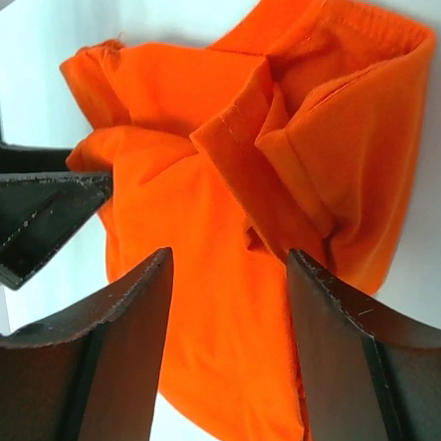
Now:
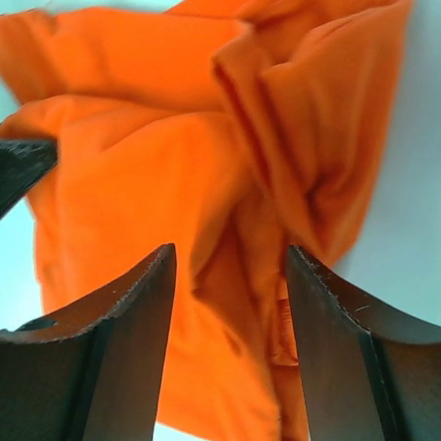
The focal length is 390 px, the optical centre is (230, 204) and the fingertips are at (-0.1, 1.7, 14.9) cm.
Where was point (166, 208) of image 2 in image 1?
[194, 234]
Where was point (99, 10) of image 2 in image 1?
[153, 45]
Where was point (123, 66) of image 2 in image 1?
[172, 99]
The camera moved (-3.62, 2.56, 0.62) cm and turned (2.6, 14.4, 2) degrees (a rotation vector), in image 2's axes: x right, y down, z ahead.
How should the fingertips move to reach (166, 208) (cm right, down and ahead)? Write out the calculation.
Match in image 1: (194, 234)
Lens distortion: small
Corrected for the turn = (194, 234) rotated by (-2.6, -14.4, -2) degrees = (92, 257)
Shift in x = 92 - 166 = -74 px
Pixels from centre = 92 - 230 = -138 px
Depth = (focal length · move right - pixels from centre · move ahead) / shift = (390 · (-3.62) - (-138) · 0.62) / (-74) = (-1411.8 - (-85.56)) / (-74) = -1326.24 / (-74) = 17.9 cm
Right of the camera = (x - centre x) · depth / focal length = (166 - 230) · 17.9 / 390 = -2.9 cm
Down from the camera = (y - centre y) · depth / focal length = (208 - 204) · 17.9 / 390 = 0.2 cm
From the fingertips = (right, down, depth) - fingertips = (-2.9, 0.2, 17.9) - (-0.1, 1.7, 14.9) = (-2.8, -1.5, 3.0) cm
If I closed now, would that point be between the fingertips? no
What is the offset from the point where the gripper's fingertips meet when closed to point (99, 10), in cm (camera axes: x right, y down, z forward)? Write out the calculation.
Match in image 1: (153, 45)
Lens distortion: small
Corrected for the turn = (153, 45) rotated by (-2.6, -14.4, -2) degrees = (40, 57)
Shift in x = 40 - 99 = -59 px
Pixels from centre = 40 - 230 = -190 px
Depth = (focal length · move right - pixels from centre · move ahead) / shift = (390 · (-3.62) - (-190) · 0.62) / (-59) = (-1411.8 - (-117.8)) / (-59) = -1294 / (-59) = 21.9 cm
Right of the camera ≈ -7.5 cm
Down from the camera ≈ -11.0 cm
From the fingertips = (right, down, depth) - fingertips = (-7.5, -11.0, 21.9) - (-0.1, 1.7, 14.9) = (-7.4, -12.7, 7.0) cm
If I closed now, would that point be between the fingertips? no
